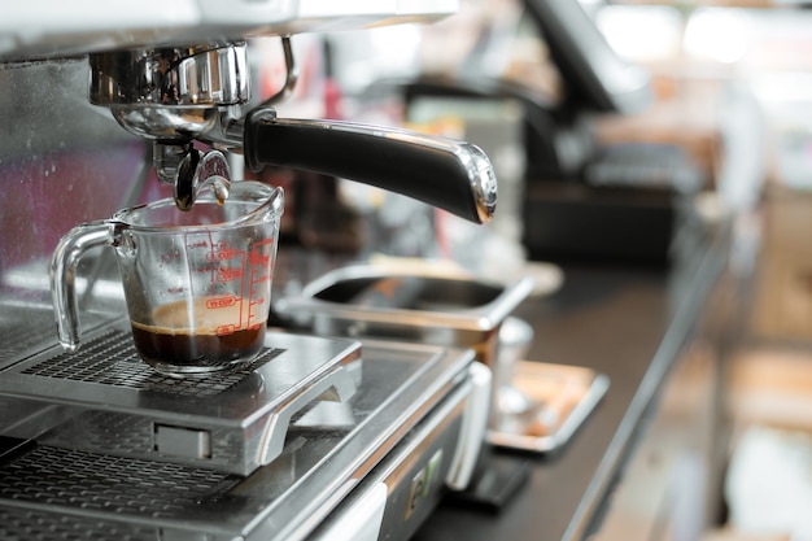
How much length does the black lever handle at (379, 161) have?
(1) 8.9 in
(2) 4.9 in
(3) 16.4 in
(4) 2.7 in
2

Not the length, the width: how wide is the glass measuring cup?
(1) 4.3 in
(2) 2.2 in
1

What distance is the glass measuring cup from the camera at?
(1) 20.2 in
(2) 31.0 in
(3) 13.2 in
2

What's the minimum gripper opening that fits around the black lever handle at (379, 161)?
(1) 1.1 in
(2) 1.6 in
1

